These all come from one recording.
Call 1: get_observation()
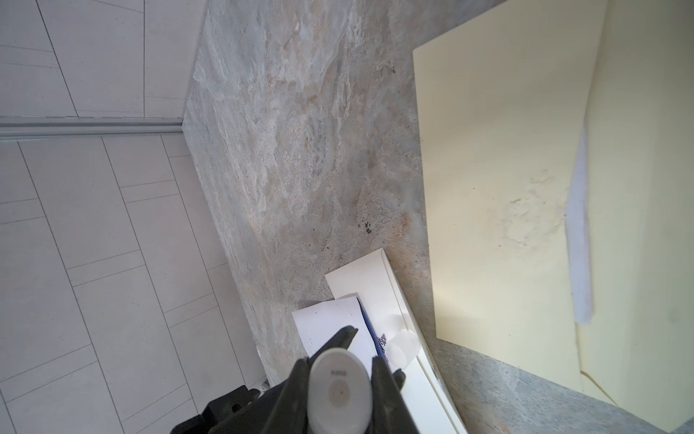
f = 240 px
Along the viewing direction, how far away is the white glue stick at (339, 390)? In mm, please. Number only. 81
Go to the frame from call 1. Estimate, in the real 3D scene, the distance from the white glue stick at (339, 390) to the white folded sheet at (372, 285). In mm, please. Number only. 191
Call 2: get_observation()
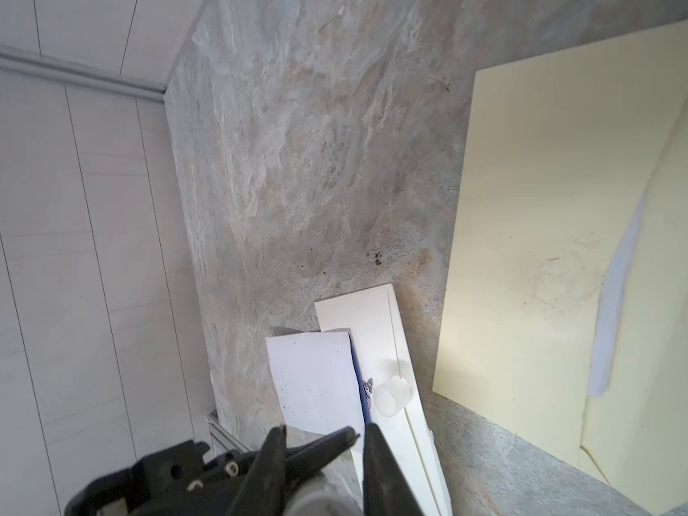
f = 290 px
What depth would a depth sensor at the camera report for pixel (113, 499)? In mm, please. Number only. 101
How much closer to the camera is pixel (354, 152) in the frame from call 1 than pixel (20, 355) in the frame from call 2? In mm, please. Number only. 229
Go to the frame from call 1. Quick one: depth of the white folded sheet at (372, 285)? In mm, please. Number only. 267
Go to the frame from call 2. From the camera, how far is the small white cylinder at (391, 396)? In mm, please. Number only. 255
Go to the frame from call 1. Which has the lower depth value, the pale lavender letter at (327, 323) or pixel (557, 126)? pixel (557, 126)
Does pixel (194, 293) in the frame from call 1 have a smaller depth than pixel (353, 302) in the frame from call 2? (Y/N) N
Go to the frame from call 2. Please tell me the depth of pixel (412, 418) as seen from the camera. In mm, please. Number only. 264
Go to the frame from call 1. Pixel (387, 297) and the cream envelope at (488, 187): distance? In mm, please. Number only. 140
